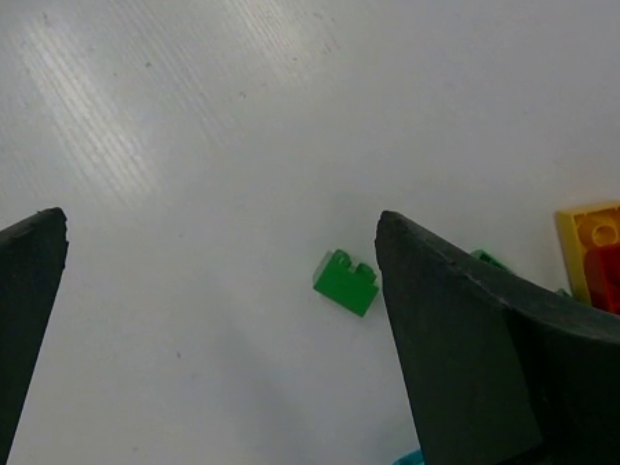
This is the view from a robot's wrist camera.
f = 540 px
Pretend the robot grabs the green lego located at (347, 286) and brings it to the red-on-yellow lego located at (605, 224). Does the gripper carry it left or right in the frame? right
gripper goes 0.14 m forward, fingertips past the green lego located at (347, 286)? yes
Does a forward move of 0.05 m leave the gripper's fingertips short of the red-on-yellow lego located at (605, 224)? yes
